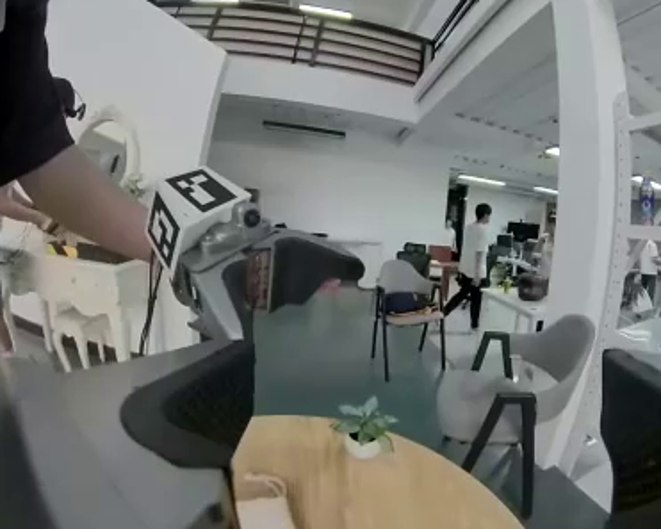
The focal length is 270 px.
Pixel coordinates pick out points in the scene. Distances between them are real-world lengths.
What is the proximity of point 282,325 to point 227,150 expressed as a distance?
276.7 cm

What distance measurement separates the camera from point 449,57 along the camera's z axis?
180.1 centimetres

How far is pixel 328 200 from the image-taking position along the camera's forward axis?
415.4 cm

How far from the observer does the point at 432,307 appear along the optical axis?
75.92 inches

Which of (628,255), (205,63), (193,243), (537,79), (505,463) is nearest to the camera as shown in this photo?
(193,243)

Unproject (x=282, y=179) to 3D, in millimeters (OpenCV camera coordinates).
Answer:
(-759, -1260, 4085)

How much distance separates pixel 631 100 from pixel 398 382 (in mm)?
3259

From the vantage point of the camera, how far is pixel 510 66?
4.503 feet

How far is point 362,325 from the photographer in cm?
290.8

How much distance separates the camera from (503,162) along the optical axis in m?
4.199

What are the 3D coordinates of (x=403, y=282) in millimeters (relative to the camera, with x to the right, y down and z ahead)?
(555, 147, 2065)

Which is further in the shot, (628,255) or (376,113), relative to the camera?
(376,113)

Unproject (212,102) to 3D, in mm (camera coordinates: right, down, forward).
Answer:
(-784, -953, 1536)

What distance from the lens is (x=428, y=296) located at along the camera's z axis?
2.028m

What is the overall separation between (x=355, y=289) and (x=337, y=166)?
6.293 ft

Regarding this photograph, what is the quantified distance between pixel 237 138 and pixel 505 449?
4.632 meters

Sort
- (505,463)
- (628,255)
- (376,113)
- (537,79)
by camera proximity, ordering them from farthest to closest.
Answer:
(376,113) → (537,79) → (505,463) → (628,255)

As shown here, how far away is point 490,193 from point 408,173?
96.12 inches

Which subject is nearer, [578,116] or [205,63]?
[578,116]

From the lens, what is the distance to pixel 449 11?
3073 millimetres

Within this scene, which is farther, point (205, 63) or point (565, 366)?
point (205, 63)

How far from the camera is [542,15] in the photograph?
0.777 meters

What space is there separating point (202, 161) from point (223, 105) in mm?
2959
